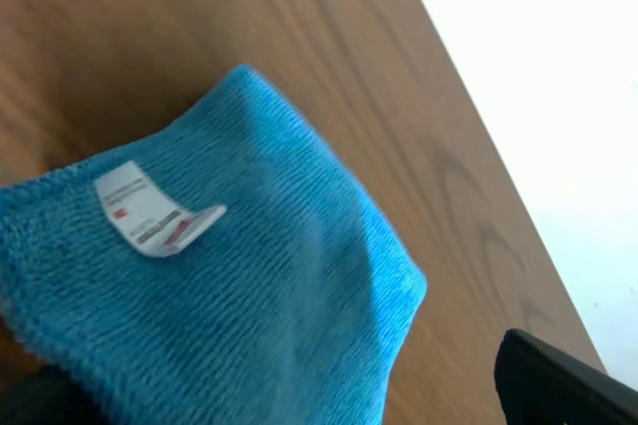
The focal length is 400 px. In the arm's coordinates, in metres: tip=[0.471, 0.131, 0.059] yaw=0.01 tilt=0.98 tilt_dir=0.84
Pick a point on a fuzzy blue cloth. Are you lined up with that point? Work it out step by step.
Fuzzy blue cloth: pixel (278, 278)
Going straight down, the gripper lands at: (236, 341)
Gap right in the picture ≈ 0.021 m
Gap up in the picture ≈ 0.019 m
Picture right, in the arm's axes = (cos(yaw), sin(yaw)) = (cos(0.01), sin(0.01)) = (1.000, 0.010)
Picture up, in the arm's axes = (-sin(yaw), cos(yaw)) = (-0.010, 1.000)
Move = gap right · picture right + gap up · picture up = 0.021 · (1.000, 0.010) + 0.019 · (-0.010, 1.000) = (0.021, 0.019) m
Target = tip + move = (0.471, 0.131) + (0.021, 0.019) = (0.492, 0.150) m
Length of the move = √(0.021² + 0.019²) = 0.028 m
Lined up (within 0.02 m)? 0.028 ≥ 0.02, so no
